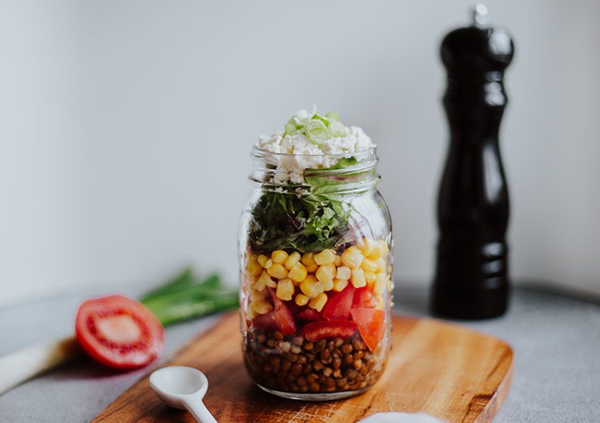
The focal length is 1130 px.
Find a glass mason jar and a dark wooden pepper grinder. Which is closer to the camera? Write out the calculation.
Glass mason jar: pixel (316, 277), depth ≈ 58.2 cm
Dark wooden pepper grinder: pixel (473, 175), depth ≈ 74.2 cm
Comparison: 58.2 < 74.2
Answer: glass mason jar
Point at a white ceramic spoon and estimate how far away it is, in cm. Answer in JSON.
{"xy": [182, 390], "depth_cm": 61.3}
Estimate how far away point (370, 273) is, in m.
0.594
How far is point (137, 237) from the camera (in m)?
0.860
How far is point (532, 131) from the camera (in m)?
0.805
